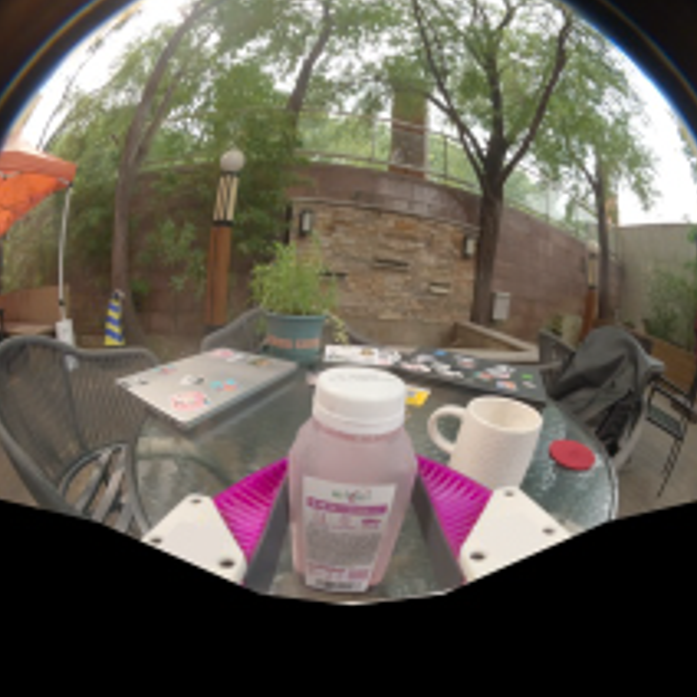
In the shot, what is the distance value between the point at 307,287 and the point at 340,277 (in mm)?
2866

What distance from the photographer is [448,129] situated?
3.13 meters

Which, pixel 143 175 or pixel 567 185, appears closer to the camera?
pixel 143 175

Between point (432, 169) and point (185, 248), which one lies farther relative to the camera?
point (432, 169)

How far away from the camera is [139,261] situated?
2502 mm

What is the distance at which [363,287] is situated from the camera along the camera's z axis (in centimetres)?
347.4

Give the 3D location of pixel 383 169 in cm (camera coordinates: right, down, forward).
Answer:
(44.1, -233.7, 320.7)

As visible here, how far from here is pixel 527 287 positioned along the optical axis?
12.510 feet

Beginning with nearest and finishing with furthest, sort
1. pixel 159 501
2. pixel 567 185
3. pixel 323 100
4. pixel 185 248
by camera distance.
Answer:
1. pixel 159 501
2. pixel 185 248
3. pixel 323 100
4. pixel 567 185

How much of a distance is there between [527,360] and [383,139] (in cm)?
326.7

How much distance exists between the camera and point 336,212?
3.23 meters

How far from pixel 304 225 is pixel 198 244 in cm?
125.3

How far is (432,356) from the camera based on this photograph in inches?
29.35

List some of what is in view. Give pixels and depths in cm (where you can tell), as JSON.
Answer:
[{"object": "potted plant", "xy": [297, 297], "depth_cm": 63.0}, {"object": "white mug", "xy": [488, 438], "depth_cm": 25.5}, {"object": "clear plastic bottle", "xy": [350, 488]}, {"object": "round glass table", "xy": [182, 455]}]

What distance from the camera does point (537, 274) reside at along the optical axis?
3.79 metres

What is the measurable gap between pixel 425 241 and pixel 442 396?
334.3cm

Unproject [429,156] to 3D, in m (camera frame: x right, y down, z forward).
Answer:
(1.112, -2.678, 3.226)

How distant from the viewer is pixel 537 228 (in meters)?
3.62
